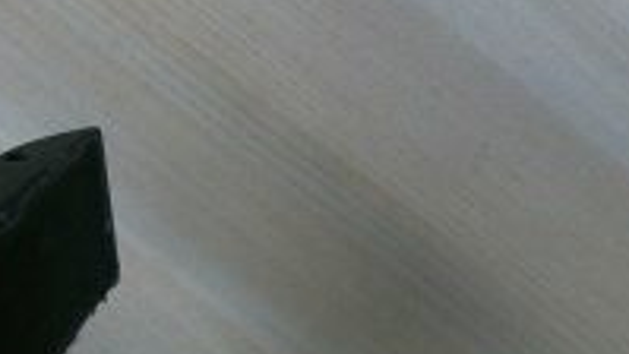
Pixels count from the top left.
1. How much is the distance from the surface at (225,327) to the surface at (330,67)? Tell me briefly.
Estimated: 0.060 m.
2. the surface at (225,327) further from lens than the surface at (7,203)
Yes.
3. Could you work out the distance between the surface at (257,286) and the surface at (7,203)? Answer in a sentence.
The distance is about 0.088 m.
